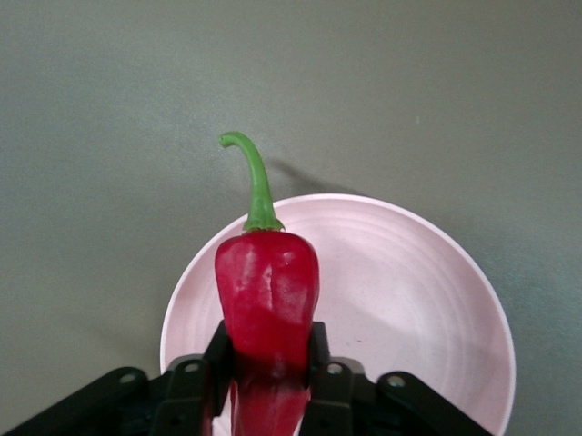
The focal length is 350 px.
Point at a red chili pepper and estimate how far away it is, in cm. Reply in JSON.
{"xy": [267, 268], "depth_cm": 12.9}
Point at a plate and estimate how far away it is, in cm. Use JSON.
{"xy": [409, 304], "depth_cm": 20.5}
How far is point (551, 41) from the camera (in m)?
0.201
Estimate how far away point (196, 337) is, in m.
0.217
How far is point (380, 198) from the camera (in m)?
0.213
